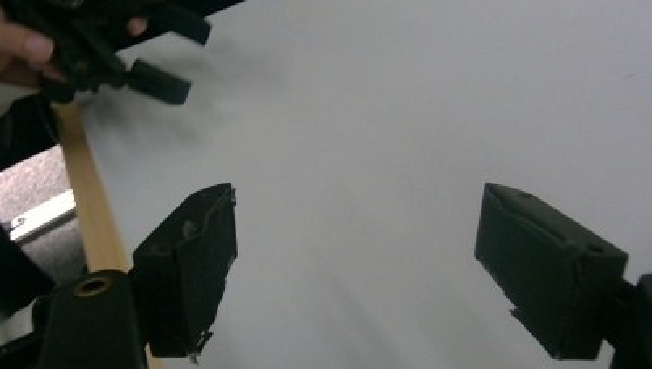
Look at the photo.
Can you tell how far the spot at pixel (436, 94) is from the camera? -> Looks like 28.1cm.
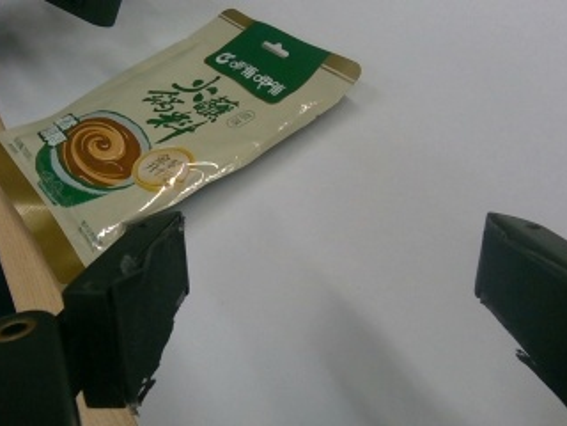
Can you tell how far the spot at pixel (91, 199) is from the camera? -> Looks like 18.6cm.
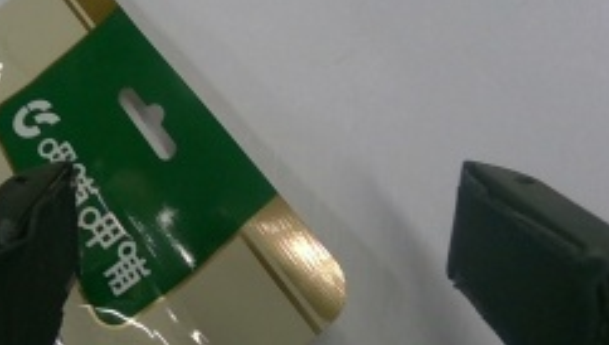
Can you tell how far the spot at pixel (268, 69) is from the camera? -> Looks like 14.6cm.
